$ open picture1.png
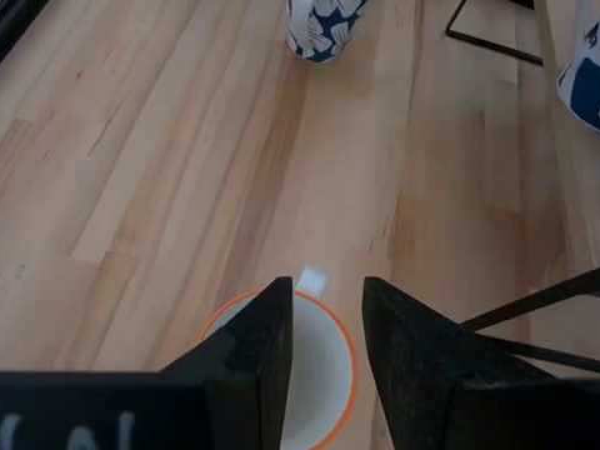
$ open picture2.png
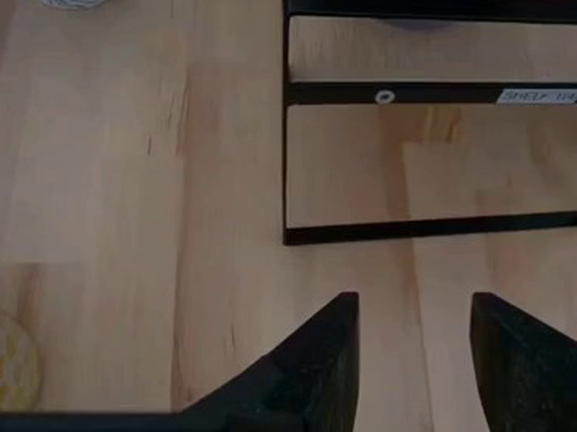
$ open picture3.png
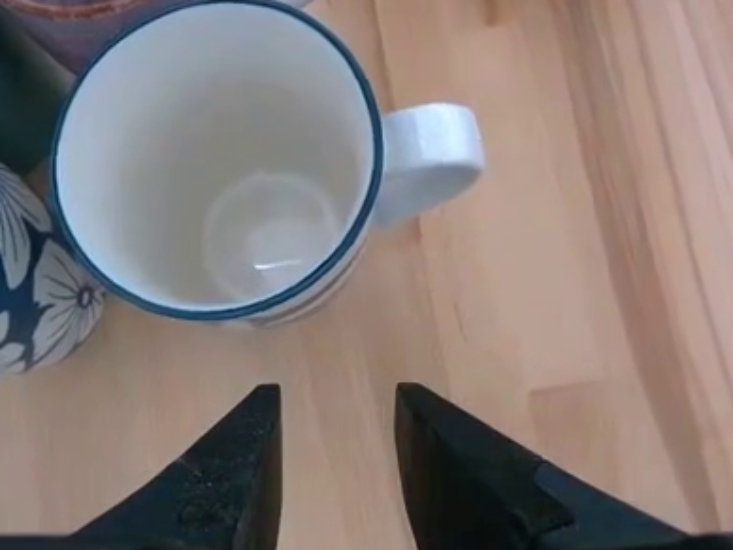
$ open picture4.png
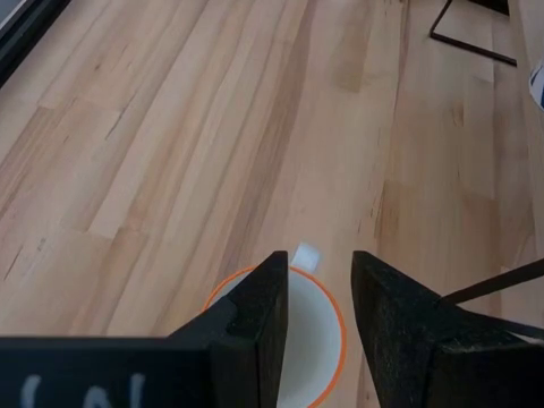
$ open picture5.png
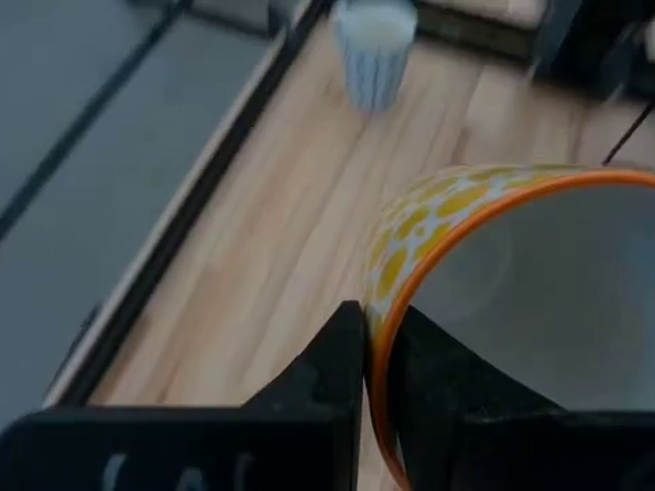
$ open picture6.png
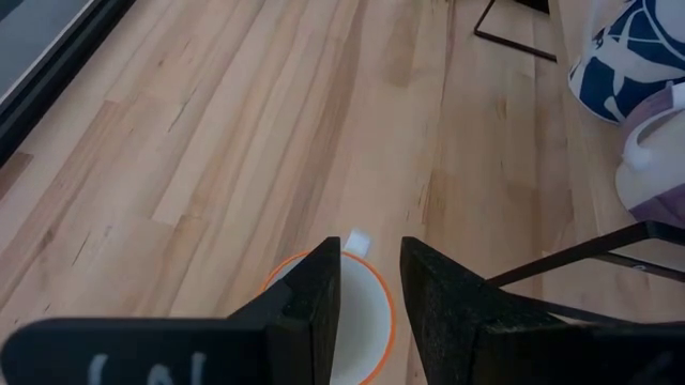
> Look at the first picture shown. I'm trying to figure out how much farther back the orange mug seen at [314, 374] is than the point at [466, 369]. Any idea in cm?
Roughly 15.6 cm
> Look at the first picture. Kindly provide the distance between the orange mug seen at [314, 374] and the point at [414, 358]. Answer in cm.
Roughly 15.6 cm
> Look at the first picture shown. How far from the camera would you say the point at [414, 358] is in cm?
Roughly 7.2 cm
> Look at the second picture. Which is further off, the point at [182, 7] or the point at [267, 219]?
The point at [182, 7]
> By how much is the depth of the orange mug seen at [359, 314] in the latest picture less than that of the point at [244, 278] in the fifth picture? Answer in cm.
27.1 cm
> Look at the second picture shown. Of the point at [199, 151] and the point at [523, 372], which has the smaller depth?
The point at [523, 372]
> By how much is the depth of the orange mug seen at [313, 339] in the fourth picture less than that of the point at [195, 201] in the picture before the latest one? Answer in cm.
30.5 cm
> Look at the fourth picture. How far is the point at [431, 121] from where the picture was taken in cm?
Roughly 44.2 cm
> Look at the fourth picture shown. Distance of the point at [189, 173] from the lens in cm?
Roughly 35.9 cm
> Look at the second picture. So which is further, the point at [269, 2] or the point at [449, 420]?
The point at [269, 2]
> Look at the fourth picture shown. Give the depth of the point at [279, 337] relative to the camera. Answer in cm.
Roughly 8.2 cm
